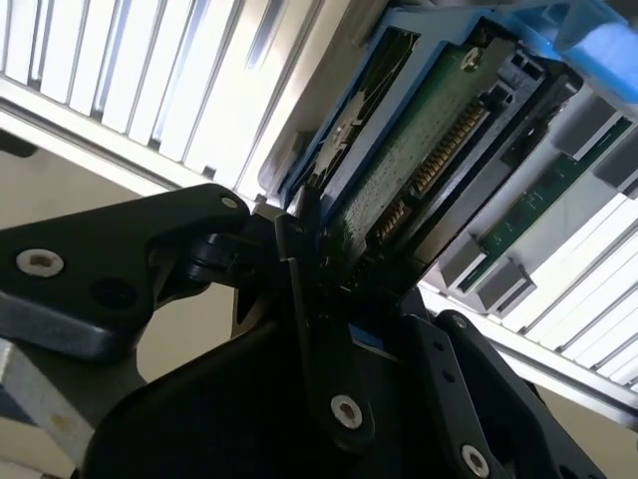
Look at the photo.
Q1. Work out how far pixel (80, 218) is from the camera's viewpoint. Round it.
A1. 8 cm

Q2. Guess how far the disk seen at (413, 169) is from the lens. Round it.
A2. 10 cm

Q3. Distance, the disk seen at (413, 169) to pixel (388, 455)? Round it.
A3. 7 cm

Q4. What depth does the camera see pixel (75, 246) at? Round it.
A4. 7 cm

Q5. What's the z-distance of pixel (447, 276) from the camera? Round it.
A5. 28 cm

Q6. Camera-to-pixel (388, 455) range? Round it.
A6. 7 cm

